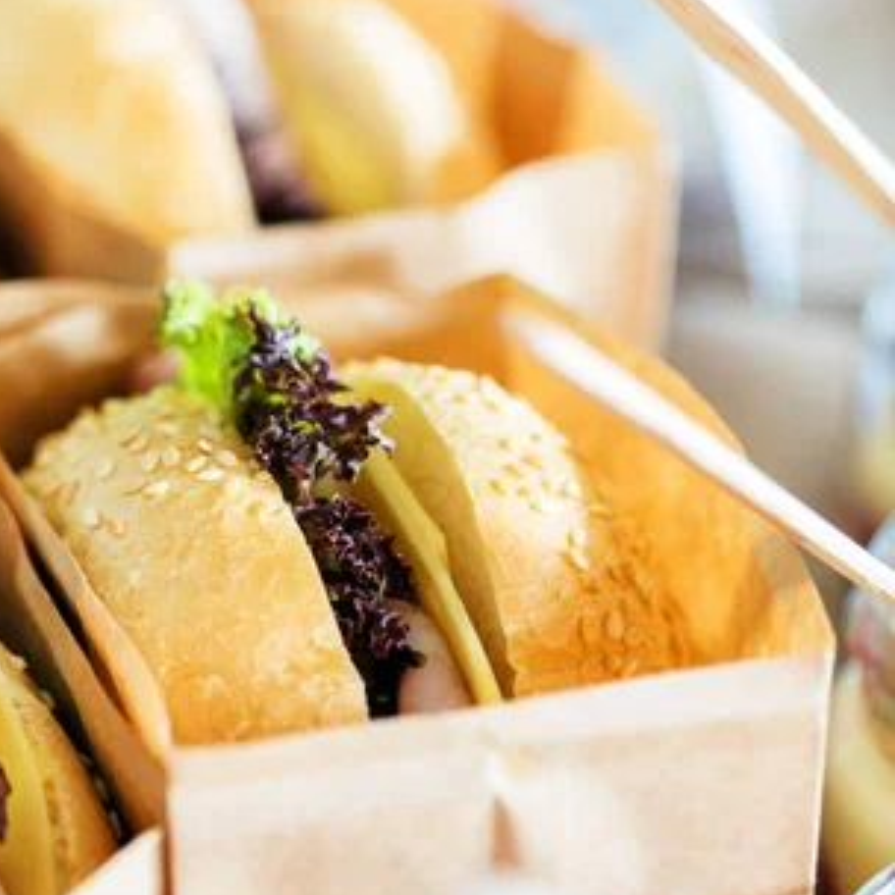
The length of the sandwich at pixel (342, 537) is about 9.9cm.
In this image, the depth of the kraft paper wrapper at pixel (422, 802) is roughly 39.8cm.
The distance of the sesame seed bun at pixel (198, 566) from the purple frisee lettuce at pixel (304, 460) is about 2.3cm.
The sandwich at pixel (342, 537) appears at a camera distance of 44.3cm.
